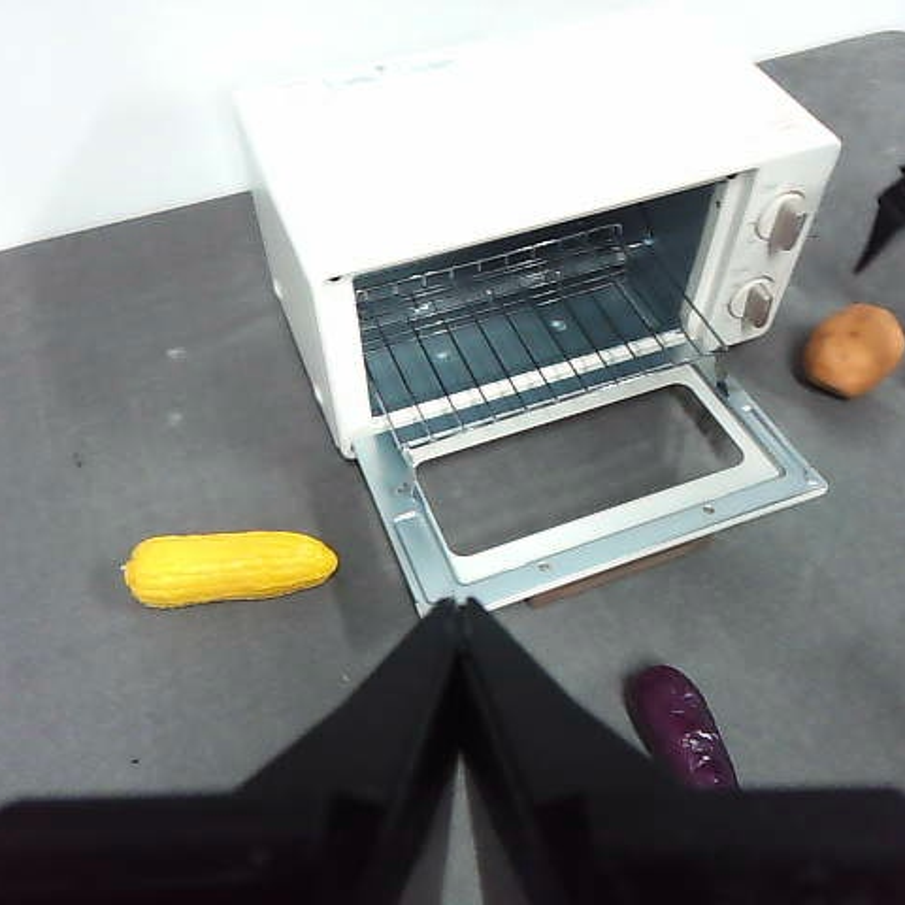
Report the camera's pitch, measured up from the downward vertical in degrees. 37
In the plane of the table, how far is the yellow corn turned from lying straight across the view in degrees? 9
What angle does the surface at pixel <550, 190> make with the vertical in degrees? 89
